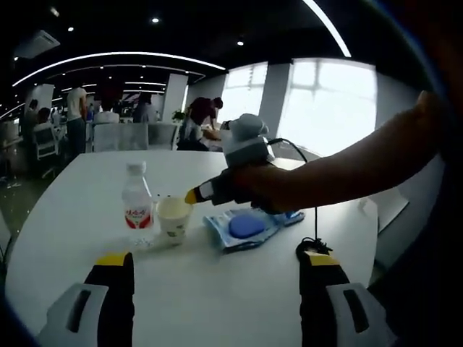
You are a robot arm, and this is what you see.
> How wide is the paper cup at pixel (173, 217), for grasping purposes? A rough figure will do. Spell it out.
fifty-nine millimetres
